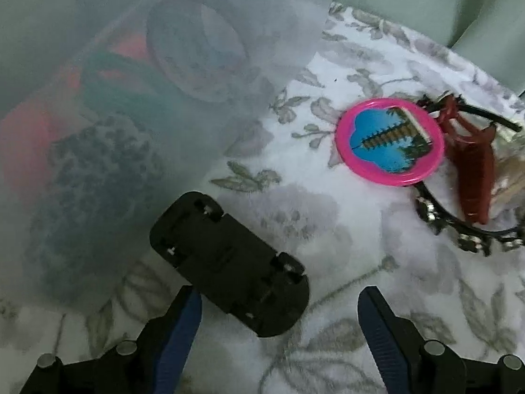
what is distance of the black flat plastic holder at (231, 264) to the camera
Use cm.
11.6 cm

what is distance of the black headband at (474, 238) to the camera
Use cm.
14.5 cm

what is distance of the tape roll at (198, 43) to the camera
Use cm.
8.4 cm

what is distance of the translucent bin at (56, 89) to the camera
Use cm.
4.5 cm

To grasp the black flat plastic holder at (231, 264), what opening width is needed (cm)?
3.3 cm

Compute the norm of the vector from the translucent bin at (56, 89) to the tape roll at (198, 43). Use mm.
54 mm

